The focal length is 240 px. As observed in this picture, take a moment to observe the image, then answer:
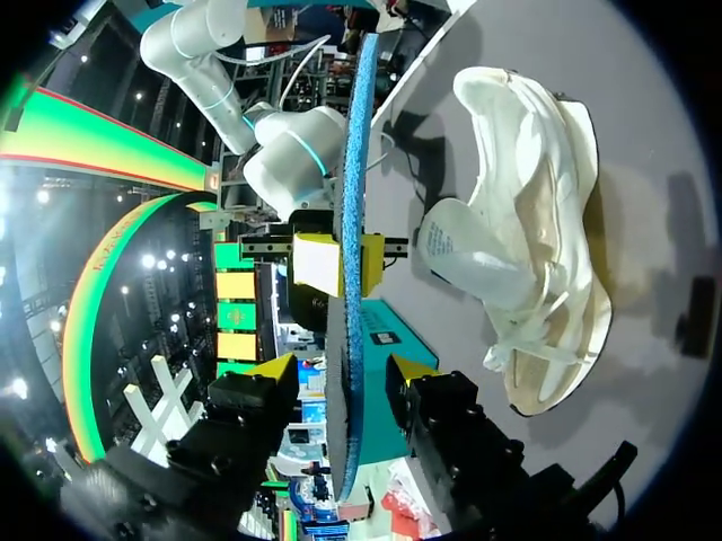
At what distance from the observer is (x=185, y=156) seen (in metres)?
4.398

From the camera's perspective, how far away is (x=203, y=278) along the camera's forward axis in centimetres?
620.6

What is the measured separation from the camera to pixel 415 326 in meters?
0.492

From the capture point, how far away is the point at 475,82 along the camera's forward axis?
0.111 m

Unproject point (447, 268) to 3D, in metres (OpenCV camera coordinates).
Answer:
(0.043, 0.000, 0.100)

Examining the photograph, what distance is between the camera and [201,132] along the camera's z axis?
512.7 centimetres

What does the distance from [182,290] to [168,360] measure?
1.998m

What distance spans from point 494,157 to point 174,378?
7.270 meters

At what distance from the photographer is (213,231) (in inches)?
242.63

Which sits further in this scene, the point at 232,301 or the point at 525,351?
the point at 232,301

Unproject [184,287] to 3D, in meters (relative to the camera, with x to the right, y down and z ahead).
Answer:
(-4.609, 0.555, 5.476)

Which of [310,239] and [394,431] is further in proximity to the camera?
[394,431]

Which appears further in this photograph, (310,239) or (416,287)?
(416,287)

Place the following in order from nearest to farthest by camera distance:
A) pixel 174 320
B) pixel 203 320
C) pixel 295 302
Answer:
pixel 295 302 → pixel 174 320 → pixel 203 320

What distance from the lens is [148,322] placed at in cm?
404.6

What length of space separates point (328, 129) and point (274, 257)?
0.723 feet

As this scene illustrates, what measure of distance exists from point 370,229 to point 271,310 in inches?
250.09

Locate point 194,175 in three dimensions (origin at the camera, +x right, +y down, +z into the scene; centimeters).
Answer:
(-405.6, -241.8, 492.0)

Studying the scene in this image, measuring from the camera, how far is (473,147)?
27.5 centimetres

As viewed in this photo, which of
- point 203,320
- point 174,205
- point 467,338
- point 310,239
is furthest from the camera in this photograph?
point 203,320

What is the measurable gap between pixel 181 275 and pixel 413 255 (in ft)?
22.093

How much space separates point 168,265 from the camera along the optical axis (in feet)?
15.682

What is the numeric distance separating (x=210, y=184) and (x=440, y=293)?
6951 mm
